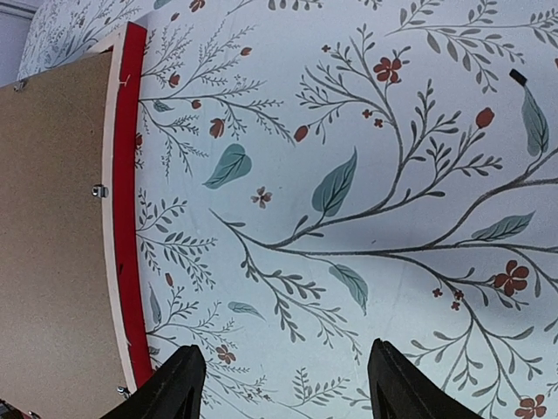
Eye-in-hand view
Distance of the spot at pixel (23, 200) from the lens?
a) 1004 mm
b) 207 mm
c) 594 mm
d) 351 mm
b)
Is the spot at pixel (227, 136) more distant from the camera than 200 mm?
a) Yes
b) No
b)
Could you check which is nearer to the camera, the spot at pixel (177, 399) or the board at pixel (52, 218)?
a) the board at pixel (52, 218)
b) the spot at pixel (177, 399)
b)
Quick one: depth of the spot at pixel (180, 96)?
a) 1149 mm
b) 615 mm
c) 329 mm
d) 176 mm
d)
how far apart the spot at pixel (177, 399) and the board at pixel (52, 218)
a) 215 mm
b) 306 mm
c) 151 mm
a)
What's the camera depth reading for the spot at pixel (253, 318)?
a) 301 mm
b) 82 mm
c) 157 mm
d) 43 mm
c)
